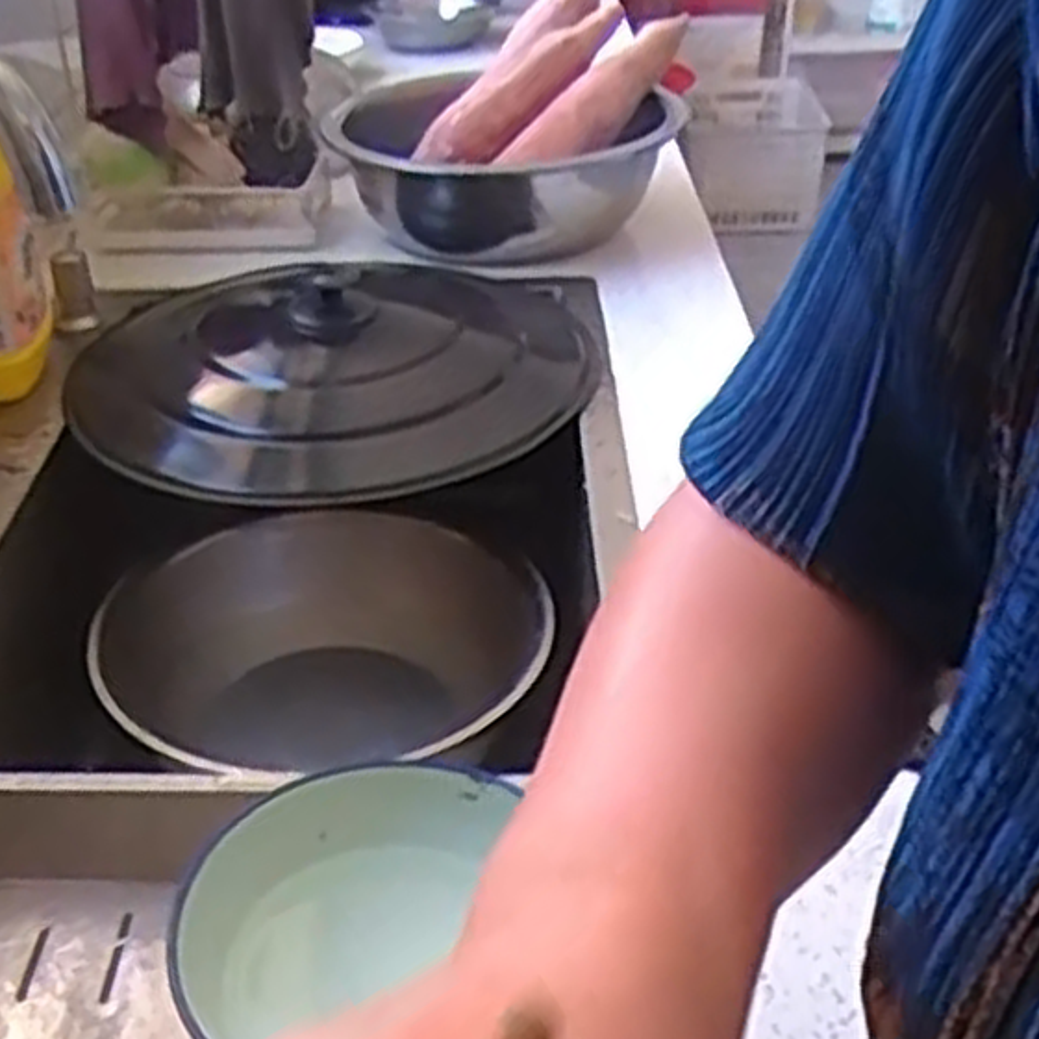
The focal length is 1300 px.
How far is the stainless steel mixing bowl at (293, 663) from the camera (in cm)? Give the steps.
Edges: (88, 677), (553, 604)
Physical size: about 30.9 cm
Size in pixels = sqrt((553 - 88)^2 + (677 - 604)^2) = 471 px
Distance = focal length * physical size / size in pixels = 1300 * 30.9 / 471 = 85.3 cm
